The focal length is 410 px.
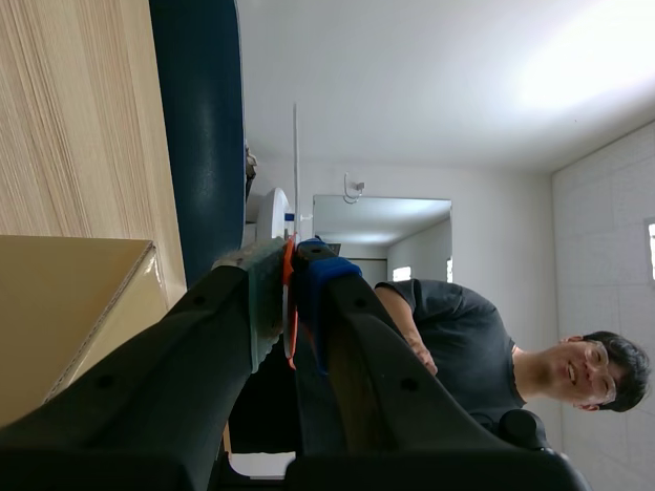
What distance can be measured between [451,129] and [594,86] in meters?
0.644

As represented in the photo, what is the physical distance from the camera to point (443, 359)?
3.271 ft

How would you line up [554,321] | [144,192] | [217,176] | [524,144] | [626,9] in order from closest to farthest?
1. [144,192]
2. [217,176]
3. [626,9]
4. [524,144]
5. [554,321]

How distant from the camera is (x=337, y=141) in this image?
2.312m

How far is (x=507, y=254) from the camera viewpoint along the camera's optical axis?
2.596m

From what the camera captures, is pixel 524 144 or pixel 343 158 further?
pixel 343 158

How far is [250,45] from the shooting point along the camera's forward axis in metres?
1.500

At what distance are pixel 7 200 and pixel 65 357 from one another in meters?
0.162

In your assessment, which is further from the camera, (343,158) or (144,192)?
(343,158)

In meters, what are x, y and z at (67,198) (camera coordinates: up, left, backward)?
(0.033, 0.185, -0.291)

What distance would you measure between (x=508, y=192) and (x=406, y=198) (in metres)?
0.667

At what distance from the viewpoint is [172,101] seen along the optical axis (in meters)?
0.494

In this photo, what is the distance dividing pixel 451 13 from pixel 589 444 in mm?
2339

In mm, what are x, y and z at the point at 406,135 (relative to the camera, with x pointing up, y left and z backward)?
(592, -428, -2211)

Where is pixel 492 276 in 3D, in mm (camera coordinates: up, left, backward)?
(-196, -1045, -2583)

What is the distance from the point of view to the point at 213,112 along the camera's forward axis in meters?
0.539

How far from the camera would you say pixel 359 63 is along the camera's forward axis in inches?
62.51

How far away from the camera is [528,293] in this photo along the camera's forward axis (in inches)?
101.13

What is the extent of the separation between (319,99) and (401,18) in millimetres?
612

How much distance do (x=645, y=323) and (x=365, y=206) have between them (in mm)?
1611

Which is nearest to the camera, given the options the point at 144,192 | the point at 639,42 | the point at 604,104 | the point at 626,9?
the point at 144,192

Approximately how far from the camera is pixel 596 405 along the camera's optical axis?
0.942m

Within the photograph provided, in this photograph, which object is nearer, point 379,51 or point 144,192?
point 144,192
